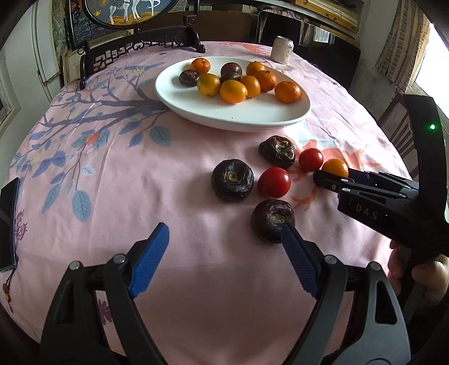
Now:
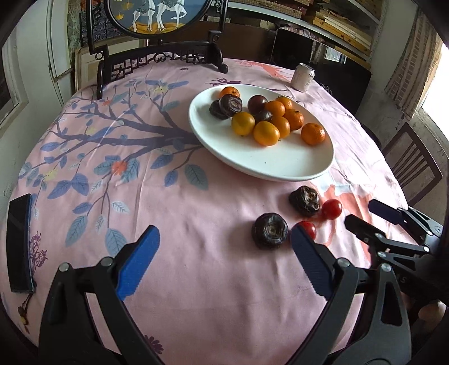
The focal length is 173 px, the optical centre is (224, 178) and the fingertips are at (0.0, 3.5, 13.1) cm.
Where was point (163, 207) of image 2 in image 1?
[125, 165]
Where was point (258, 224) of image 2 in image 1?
[216, 171]
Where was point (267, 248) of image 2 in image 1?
[230, 199]
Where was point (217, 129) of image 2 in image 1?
[184, 93]
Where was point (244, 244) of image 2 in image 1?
[203, 195]
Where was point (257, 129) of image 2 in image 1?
[222, 87]
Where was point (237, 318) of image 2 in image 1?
[195, 283]
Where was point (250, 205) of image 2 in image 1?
[214, 157]
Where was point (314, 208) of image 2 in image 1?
[288, 157]
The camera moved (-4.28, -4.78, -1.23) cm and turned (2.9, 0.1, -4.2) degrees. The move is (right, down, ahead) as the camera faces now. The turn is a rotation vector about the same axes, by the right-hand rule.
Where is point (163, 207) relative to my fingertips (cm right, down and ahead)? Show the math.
Same point in image 1: (125, 165)
Lens distortion: too large to triangulate
Depth ≈ 18.7 cm
Right of the camera ≈ -7.0 cm
Down from the camera ≈ 3.3 cm
Offset = (right, down, depth) - fingertips = (-7.0, 3.3, 18.7) - (0.0, 3.5, 13.1) = (-7.0, -0.2, 5.6) cm
Would closing now pinch that exact spot? no
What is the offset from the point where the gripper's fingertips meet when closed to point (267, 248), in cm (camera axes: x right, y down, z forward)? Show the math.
Same point in image 1: (230, 199)
Lens distortion: too large to triangulate
Depth ≈ 16.4 cm
Right of the camera ≈ 4.4 cm
Down from the camera ≈ 7.2 cm
Offset = (right, down, depth) - fingertips = (4.4, 7.2, 16.4) - (0.0, 3.5, 13.1) = (4.4, 3.7, 3.3) cm
Would closing now pinch that exact spot? no
